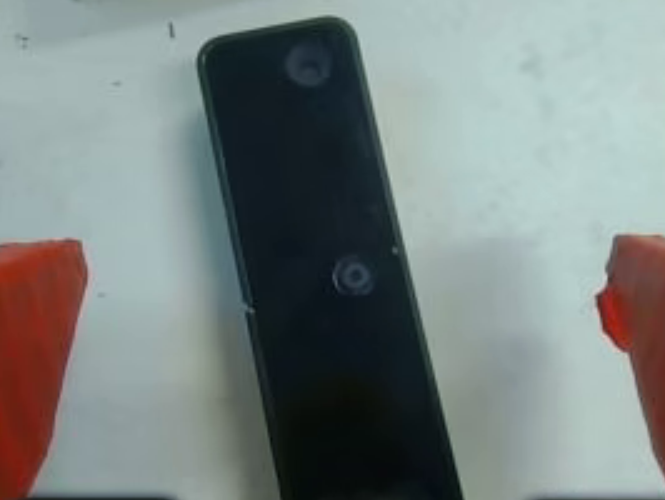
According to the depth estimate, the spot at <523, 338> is 5 inches from the camera.
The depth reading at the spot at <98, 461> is 5 inches.
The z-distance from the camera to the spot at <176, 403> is 5 inches.
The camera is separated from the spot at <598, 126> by 6 inches.
